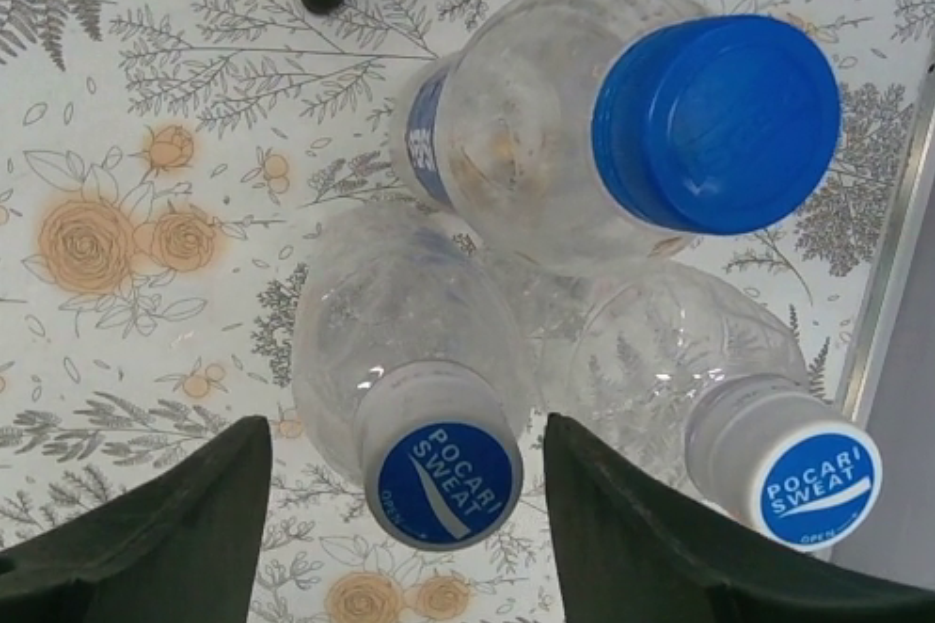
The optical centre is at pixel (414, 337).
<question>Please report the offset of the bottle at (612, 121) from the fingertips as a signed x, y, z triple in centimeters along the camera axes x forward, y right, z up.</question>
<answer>(-4.2, 3.0, 5.1)</answer>
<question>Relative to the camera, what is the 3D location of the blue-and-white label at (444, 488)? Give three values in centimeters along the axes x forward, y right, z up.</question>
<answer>(13.4, 0.5, -2.7)</answer>
